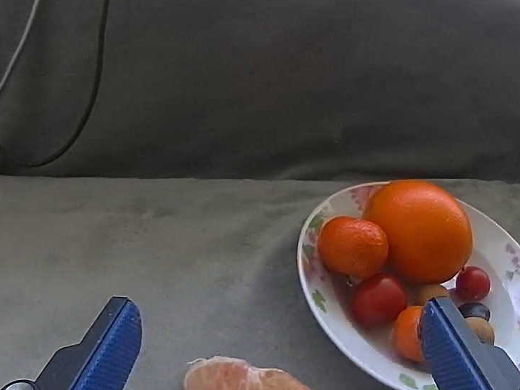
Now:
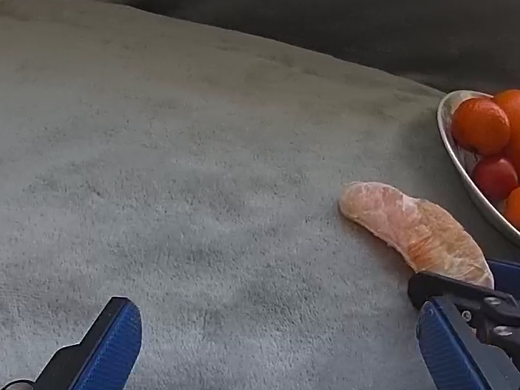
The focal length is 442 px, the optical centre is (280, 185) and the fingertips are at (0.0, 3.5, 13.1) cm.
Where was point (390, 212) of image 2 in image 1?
out of view
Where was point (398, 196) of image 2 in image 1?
[242, 371]
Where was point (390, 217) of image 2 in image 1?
out of view
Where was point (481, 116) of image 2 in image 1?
[345, 243]
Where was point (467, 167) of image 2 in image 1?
[338, 303]
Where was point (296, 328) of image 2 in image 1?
out of view
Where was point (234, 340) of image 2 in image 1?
out of view
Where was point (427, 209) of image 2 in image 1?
[273, 384]
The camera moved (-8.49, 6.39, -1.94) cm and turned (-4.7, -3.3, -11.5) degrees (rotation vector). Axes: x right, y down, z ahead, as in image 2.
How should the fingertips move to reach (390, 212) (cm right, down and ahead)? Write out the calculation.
In image 1: out of view, so can't triangulate
Depth ≈ 22.1 cm
Right of the camera = (x - centre x) * depth / focal length = (390 - 280) * 22.1 / 442 = 5.5 cm
Down from the camera = (y - centre y) * depth / focal length = (212 - 185) * 22.1 / 442 = 1.4 cm
From the fingertips = (right, down, depth) - fingertips = (5.5, 1.4, 22.1) - (0.0, 3.5, 13.1) = (5.5, -2.1, 9.0) cm
Between the fingers? no
